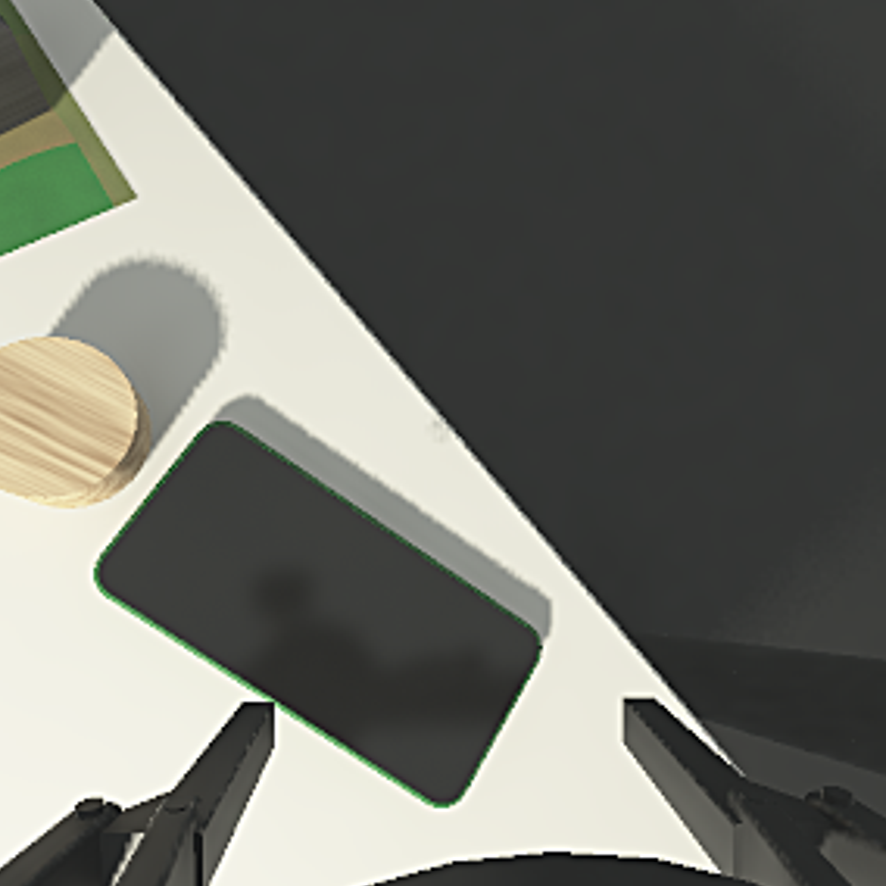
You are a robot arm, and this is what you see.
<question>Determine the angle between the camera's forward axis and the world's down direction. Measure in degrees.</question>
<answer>19</answer>
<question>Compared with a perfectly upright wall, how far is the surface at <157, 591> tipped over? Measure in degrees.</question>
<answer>90</answer>
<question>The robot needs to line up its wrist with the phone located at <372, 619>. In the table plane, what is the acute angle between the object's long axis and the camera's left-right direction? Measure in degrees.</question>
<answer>33</answer>
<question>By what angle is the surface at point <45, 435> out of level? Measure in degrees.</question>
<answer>0</answer>
